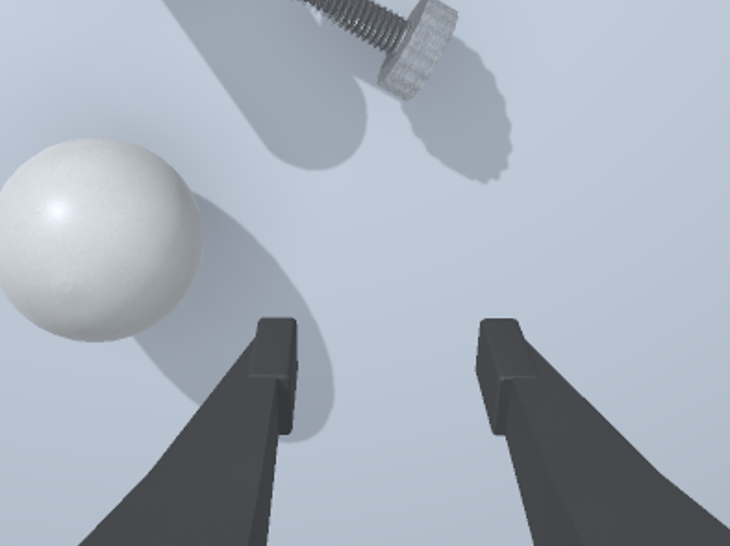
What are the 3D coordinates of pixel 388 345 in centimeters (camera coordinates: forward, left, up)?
(27.5, -0.8, -2.6)

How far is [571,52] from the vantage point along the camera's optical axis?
22.9 centimetres

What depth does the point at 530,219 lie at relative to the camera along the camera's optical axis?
254 millimetres

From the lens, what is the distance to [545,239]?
257mm

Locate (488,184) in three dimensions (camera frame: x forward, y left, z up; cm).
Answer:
(24.8, -4.1, 2.9)

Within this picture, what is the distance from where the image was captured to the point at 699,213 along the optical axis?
254 mm

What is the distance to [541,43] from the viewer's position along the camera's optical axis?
0.23m

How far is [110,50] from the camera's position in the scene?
8.88 inches

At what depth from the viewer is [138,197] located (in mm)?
199

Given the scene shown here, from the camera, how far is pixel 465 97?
0.23 metres
